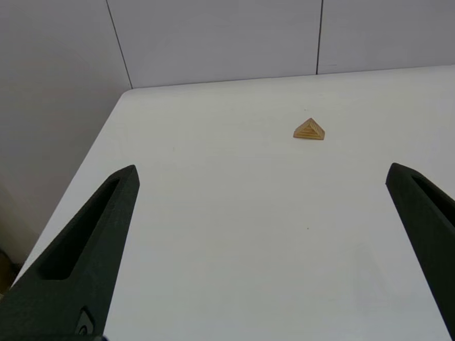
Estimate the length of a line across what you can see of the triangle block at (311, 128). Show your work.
Actual span ~ 3.9 cm
Endpoints: (298, 127), (323, 129)
Apparent span = sqrt((323 - 298)**2 + (129 - 127)**2) = 25 px
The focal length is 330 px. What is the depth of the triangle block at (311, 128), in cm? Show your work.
Depth = focal length * actual span / apparent span = 330 * 3.9 / 25 = 51.5 cm
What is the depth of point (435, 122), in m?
0.537
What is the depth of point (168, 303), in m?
0.320
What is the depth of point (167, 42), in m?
0.658
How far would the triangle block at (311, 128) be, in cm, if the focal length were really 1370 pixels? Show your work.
Depth = focal length * actual span / apparent span = 1370 * 3.9 / 25 = 213.7 cm
